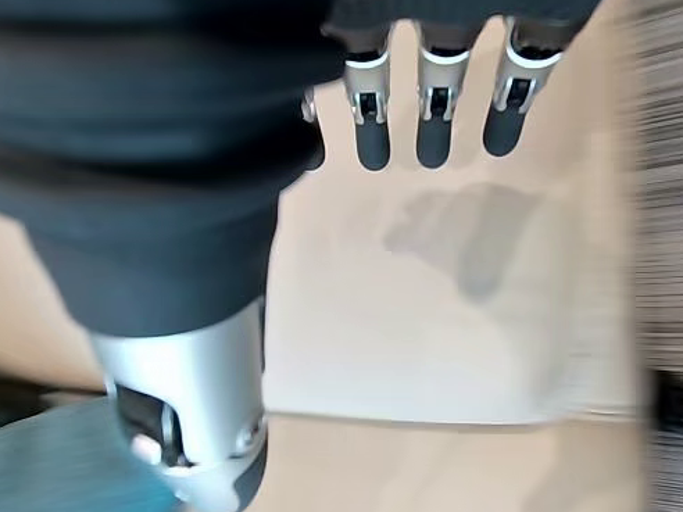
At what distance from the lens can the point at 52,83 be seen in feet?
0.128

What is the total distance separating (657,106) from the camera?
23.54 inches

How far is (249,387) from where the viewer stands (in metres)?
0.062

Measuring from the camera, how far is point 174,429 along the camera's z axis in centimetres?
6.0

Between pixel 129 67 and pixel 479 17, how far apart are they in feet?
0.172

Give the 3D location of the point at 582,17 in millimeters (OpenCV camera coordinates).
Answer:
(37, -37, 67)

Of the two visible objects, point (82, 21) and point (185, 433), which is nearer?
point (82, 21)

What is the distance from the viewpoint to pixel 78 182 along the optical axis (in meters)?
0.044

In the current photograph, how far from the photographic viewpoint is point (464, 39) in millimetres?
114

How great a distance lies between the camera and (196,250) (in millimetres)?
49

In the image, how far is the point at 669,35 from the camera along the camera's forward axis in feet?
1.990

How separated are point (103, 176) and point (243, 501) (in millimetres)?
70

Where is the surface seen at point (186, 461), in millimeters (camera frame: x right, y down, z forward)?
(-22, 30, 64)

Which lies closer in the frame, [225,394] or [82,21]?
[82,21]

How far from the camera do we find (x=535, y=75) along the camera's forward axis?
10.8cm

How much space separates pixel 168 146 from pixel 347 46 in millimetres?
36

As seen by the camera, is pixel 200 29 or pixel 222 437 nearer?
pixel 200 29

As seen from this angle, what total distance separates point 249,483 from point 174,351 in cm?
4.4

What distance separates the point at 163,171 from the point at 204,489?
5.5cm

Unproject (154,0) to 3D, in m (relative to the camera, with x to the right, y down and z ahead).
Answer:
(-0.016, -0.022, 0.039)
